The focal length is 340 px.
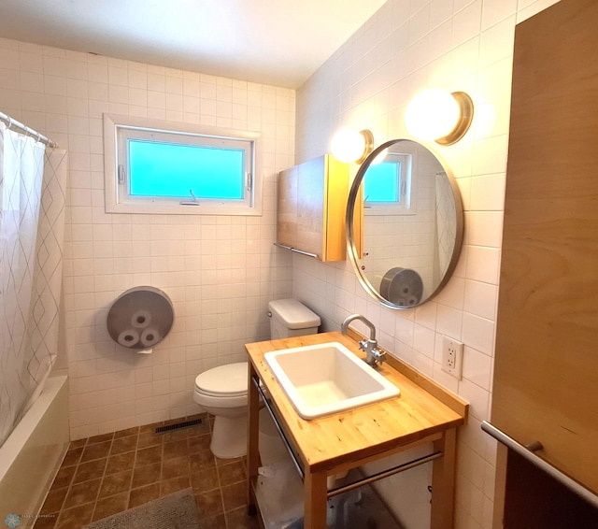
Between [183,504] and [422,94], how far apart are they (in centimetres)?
206

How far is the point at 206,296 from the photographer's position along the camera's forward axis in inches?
91.7

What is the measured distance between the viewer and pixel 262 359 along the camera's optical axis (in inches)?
58.4

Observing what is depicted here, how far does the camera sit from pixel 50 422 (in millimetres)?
1815

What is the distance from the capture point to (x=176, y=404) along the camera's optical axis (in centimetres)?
235

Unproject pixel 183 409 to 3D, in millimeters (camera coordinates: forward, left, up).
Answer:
(2371, 805, -1013)

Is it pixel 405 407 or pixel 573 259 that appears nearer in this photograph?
pixel 573 259

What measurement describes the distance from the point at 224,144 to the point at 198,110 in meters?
0.26

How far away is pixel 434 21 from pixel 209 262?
1.76 metres

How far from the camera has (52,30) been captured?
1.70 meters

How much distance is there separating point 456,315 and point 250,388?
0.99 meters

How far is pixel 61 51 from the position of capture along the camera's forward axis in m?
1.88

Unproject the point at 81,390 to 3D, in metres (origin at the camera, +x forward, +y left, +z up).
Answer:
(2.11, 1.35, -0.78)

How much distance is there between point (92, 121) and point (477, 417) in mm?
2370

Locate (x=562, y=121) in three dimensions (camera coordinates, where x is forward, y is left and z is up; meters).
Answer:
(0.58, -0.45, 0.24)

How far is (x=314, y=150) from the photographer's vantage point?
2.12m

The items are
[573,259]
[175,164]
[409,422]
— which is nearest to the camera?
[573,259]

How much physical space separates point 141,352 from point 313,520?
1.62m

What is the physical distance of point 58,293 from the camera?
1.91m

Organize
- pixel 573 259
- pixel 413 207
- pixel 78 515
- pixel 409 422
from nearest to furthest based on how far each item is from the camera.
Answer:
pixel 573 259 < pixel 409 422 < pixel 413 207 < pixel 78 515

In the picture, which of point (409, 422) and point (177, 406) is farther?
point (177, 406)

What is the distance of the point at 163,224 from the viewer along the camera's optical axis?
2176mm

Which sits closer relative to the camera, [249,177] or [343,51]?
[343,51]
